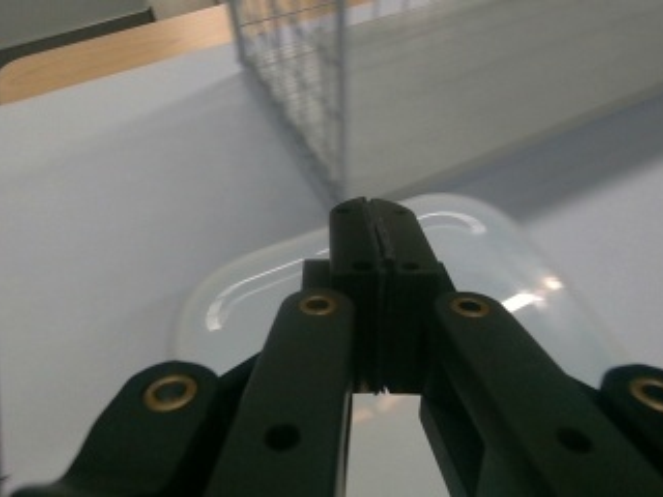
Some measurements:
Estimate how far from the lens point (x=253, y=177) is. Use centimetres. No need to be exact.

26 cm.

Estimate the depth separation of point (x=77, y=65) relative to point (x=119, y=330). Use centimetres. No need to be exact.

17 cm.

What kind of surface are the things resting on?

They are on a smooth white or pale grey tabletop.

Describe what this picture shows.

A closed black robot gripper reaches over a translucent plastic item with rounded corners, with a wire mesh structure standing behind it on a white surface.

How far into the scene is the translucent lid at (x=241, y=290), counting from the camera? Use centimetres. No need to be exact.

22 cm.

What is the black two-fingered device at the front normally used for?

Gripping and picking up objects

